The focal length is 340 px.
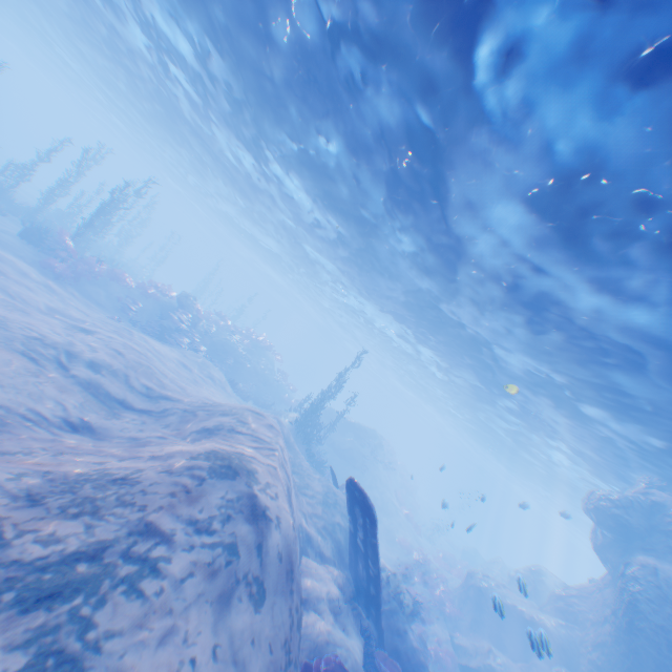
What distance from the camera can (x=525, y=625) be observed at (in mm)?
17922

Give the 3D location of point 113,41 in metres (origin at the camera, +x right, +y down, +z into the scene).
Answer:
(-13.58, -18.01, 20.55)

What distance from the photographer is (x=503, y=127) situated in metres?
7.82

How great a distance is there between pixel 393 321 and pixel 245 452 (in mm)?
22074

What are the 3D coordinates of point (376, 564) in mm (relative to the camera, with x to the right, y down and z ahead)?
(1133, 6399, 9414)

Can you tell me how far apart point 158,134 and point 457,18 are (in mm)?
34973

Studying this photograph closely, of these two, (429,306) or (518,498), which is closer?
(429,306)

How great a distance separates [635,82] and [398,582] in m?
18.5

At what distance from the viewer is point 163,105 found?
24.0 m

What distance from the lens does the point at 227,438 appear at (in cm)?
898

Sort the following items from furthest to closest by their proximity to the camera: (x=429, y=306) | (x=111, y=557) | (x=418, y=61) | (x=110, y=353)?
(x=429, y=306) → (x=110, y=353) → (x=418, y=61) → (x=111, y=557)

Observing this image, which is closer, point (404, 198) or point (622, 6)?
point (622, 6)

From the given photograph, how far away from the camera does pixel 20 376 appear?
28.3 ft

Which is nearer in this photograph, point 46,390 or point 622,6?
point 622,6

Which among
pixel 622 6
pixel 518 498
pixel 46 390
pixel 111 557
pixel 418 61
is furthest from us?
pixel 518 498

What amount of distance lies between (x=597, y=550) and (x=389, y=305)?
1811 centimetres

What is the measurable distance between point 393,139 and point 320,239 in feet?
44.7

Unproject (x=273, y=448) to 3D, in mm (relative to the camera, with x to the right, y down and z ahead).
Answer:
(-1733, 3131, 9320)

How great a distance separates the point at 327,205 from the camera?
60.1ft

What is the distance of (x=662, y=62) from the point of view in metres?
5.20

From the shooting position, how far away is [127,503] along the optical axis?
4988 millimetres

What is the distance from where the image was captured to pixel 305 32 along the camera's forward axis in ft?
31.5

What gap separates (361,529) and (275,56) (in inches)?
608
